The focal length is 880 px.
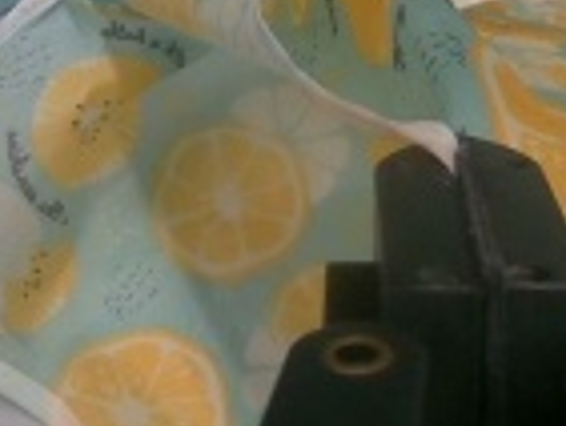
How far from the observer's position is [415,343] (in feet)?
0.248

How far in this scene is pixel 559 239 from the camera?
90 millimetres

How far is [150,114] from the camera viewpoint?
0.245 meters

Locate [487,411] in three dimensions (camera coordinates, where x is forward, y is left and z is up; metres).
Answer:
(0.084, -0.020, -0.019)

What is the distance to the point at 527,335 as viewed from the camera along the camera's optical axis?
0.081 m

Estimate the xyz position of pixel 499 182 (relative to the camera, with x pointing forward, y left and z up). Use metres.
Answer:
(0.111, -0.028, 0.004)

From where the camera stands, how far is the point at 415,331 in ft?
0.274

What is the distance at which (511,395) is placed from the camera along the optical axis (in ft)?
0.269

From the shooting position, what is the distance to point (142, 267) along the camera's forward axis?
260 millimetres

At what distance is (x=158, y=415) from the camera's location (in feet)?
0.801

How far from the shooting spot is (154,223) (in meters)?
0.259

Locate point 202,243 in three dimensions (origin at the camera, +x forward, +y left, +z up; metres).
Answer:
(0.254, 0.022, -0.008)
